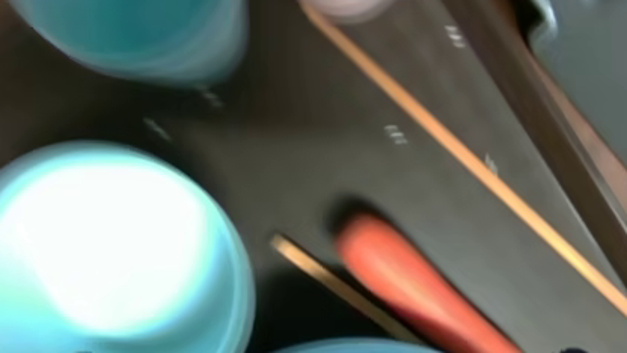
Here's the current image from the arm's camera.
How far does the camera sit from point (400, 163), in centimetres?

Roughly 25.1 centimetres.

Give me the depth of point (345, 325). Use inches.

It's 9.9 inches away.

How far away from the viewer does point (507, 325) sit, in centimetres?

About 25.2 centimetres.

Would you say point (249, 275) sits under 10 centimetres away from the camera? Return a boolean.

false

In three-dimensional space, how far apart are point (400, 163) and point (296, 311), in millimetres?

I get 93 millimetres.

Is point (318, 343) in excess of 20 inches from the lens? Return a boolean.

false

